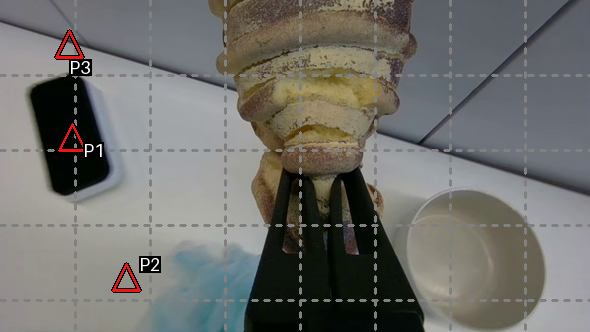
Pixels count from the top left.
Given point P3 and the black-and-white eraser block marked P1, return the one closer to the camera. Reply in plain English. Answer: Between the black-and-white eraser block marked P1 and point P3, the nearer to the camera turns out to be the black-and-white eraser block marked P1.
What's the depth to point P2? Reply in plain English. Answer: Point P2 sits 31.2 centimetres from the camera.
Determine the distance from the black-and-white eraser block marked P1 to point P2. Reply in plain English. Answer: The direct distance between the black-and-white eraser block marked P1 and point P2 works out to 15.3 centimetres.
